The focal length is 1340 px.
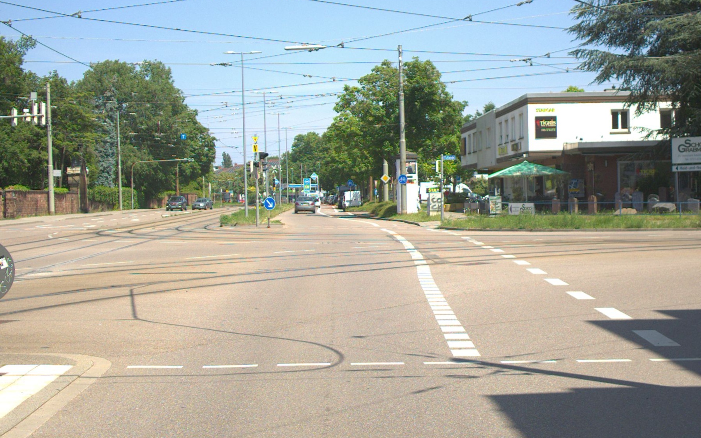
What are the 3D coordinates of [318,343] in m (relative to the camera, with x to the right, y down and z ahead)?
(-0.32, 1.26, 13.62)

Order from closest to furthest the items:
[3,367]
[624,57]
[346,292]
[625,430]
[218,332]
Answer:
1. [625,430]
2. [3,367]
3. [218,332]
4. [346,292]
5. [624,57]

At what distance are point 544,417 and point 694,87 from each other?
2350 inches

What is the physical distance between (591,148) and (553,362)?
6176cm

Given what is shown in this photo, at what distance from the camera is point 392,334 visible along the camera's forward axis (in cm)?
1449

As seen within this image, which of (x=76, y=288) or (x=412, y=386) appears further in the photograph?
(x=76, y=288)

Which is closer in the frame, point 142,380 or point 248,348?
point 142,380

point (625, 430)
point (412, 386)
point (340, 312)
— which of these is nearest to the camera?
point (625, 430)

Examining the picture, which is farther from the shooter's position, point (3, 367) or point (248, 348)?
point (248, 348)

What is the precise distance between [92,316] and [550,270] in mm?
10864

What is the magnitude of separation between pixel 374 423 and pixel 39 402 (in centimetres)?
258

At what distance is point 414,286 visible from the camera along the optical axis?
21706 millimetres

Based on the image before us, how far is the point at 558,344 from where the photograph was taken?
43.8 ft

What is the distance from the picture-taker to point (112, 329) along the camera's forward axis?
15198 mm

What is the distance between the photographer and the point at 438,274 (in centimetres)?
2455

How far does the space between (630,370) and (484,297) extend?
25.5 ft

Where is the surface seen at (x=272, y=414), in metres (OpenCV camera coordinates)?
(-0.55, 1.37, 9.41)

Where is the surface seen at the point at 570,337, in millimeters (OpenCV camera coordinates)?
(2304, 1235, 13991)

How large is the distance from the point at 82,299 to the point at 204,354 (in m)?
7.16

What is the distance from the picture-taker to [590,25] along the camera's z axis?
65566mm

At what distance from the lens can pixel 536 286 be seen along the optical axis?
21.3m

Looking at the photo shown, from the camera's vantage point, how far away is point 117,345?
542 inches

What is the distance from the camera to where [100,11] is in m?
27.6
